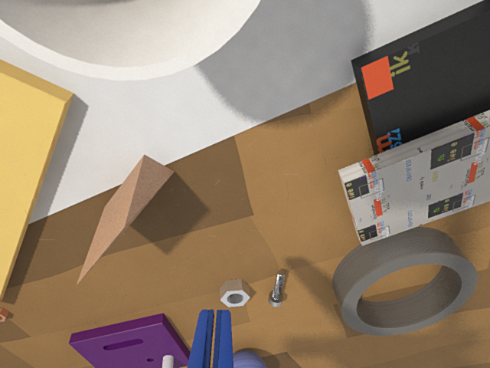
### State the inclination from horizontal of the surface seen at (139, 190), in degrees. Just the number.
90

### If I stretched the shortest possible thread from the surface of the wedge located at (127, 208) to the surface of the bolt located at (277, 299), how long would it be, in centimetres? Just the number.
10.6

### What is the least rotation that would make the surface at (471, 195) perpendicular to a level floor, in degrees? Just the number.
77

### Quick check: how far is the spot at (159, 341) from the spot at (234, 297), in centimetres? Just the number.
7.8

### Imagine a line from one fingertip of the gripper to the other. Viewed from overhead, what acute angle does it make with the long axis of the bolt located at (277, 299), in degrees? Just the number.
86

